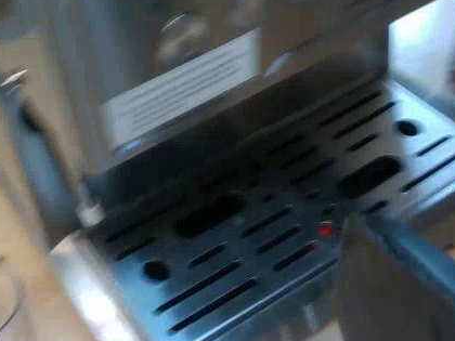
(1) Whats the length of the white label at (184, 91)
Solution: 73 mm
(2) Estimate how far from the lens the drip tray at (255, 248) is.
Solution: 428 mm
